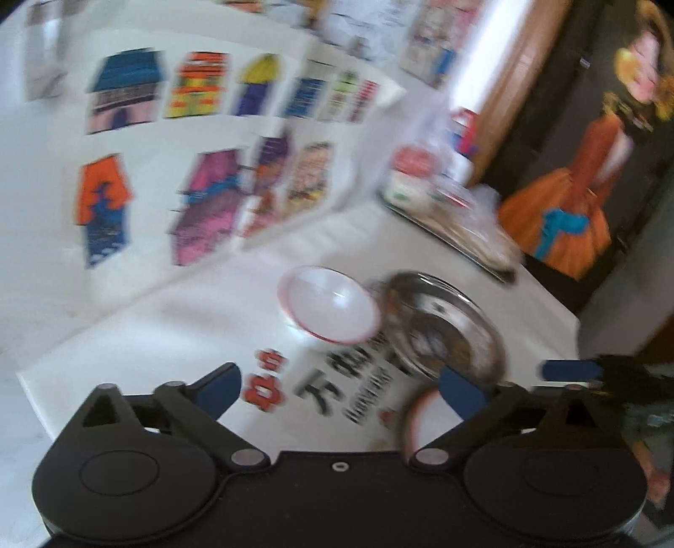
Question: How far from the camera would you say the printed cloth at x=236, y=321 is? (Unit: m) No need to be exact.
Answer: 0.27

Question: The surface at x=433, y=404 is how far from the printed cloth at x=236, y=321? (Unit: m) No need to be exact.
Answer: 0.18

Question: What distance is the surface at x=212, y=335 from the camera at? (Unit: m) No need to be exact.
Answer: 0.25

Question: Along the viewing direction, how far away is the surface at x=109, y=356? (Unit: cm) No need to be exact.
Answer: 19

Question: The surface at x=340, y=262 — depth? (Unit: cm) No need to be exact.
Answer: 39

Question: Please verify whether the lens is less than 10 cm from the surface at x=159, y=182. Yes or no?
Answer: no

